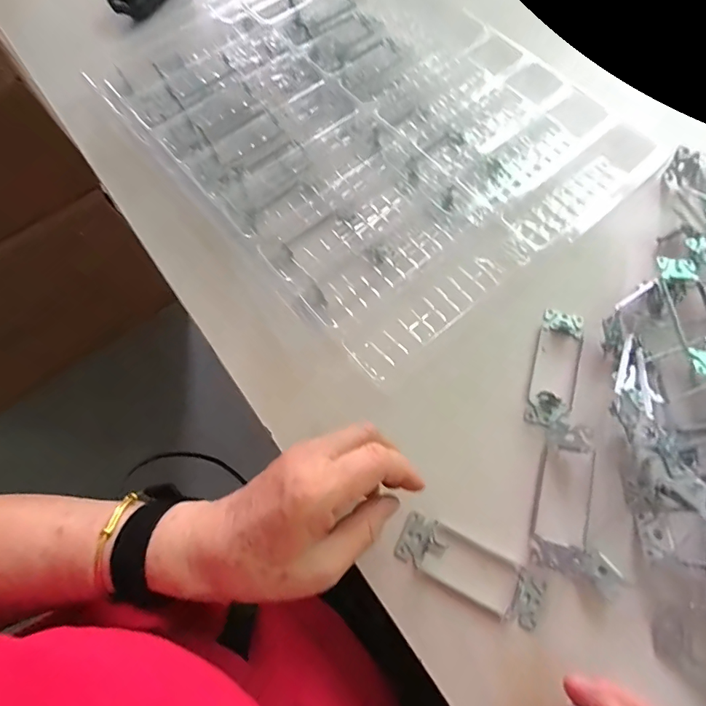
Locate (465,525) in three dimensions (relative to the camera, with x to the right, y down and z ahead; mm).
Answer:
(86, 129, 317)

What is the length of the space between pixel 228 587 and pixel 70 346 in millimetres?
1174

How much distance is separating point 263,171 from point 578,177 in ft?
0.952

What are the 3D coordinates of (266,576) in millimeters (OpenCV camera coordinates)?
(-47, 124, 237)

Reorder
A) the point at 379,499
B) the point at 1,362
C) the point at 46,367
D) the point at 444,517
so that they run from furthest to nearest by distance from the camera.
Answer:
the point at 46,367 → the point at 1,362 → the point at 444,517 → the point at 379,499

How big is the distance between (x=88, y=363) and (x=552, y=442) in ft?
4.182

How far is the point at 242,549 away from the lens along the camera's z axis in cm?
23.9

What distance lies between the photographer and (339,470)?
0.803ft

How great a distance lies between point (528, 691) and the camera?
10.92 inches

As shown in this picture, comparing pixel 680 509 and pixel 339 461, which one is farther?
pixel 680 509

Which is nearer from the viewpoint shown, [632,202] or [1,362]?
[632,202]

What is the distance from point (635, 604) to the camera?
286 millimetres

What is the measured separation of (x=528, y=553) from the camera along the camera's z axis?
0.996 feet

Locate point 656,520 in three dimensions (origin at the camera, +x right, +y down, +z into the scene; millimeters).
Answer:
(222, 122, 302)

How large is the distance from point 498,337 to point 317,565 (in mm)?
219

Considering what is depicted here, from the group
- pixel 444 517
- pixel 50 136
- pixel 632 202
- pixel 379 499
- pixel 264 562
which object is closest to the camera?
pixel 264 562

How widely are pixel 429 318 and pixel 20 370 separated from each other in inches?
47.41

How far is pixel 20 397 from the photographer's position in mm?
1156

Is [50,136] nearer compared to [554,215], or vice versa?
[554,215]

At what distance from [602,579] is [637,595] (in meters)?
0.024

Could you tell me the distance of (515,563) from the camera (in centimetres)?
30.3

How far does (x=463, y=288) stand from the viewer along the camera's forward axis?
1.125ft

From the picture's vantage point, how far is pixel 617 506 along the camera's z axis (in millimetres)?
314
